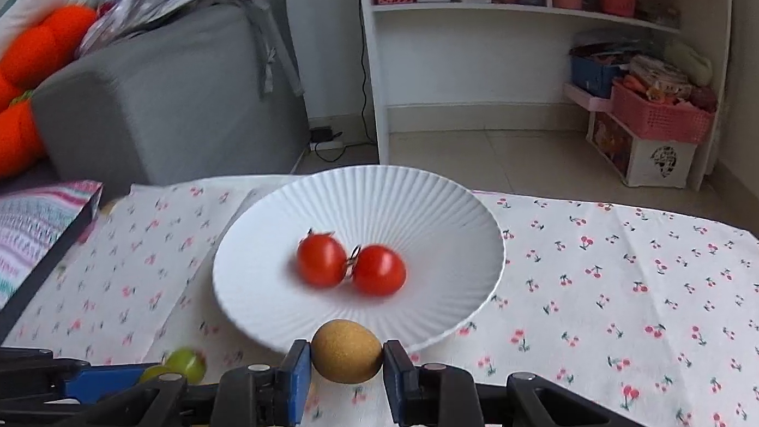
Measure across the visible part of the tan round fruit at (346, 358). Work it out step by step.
True span ~ 2.3 cm
Opposite edges: (346, 320), (346, 383)
Span in the image = 383 - 320 = 63 px
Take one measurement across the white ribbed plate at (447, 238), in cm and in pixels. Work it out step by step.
True span ~ 20.7 cm
Opposite edges: (215, 258), (504, 258)
Span in the image = 504 - 215 = 289 px
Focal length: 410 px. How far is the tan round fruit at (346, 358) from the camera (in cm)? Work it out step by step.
Distance = focal length * true span / span in the image = 410 * 2.3 / 63 = 15.0 cm
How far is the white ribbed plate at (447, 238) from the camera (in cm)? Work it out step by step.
Distance = focal length * true span / span in the image = 410 * 20.7 / 289 = 29.4 cm
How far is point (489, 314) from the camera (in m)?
0.278
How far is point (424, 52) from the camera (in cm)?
114.4
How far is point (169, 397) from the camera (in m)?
0.081
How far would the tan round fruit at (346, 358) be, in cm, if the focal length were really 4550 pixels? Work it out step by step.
Distance = focal length * true span / span in the image = 4550 * 2.3 / 63 = 166.1 cm
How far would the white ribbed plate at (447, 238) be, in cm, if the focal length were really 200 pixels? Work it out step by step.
Distance = focal length * true span / span in the image = 200 * 20.7 / 289 = 14.3 cm
